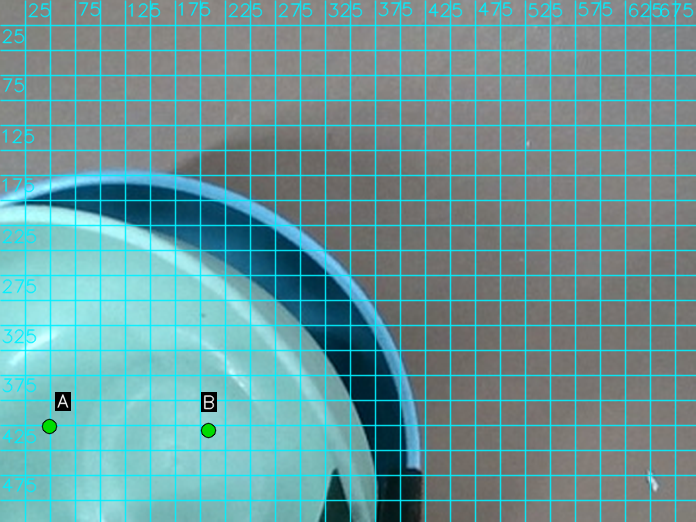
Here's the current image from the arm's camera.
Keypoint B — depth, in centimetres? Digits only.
20
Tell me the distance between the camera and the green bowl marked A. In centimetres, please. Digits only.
20
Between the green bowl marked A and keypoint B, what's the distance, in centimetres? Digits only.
4
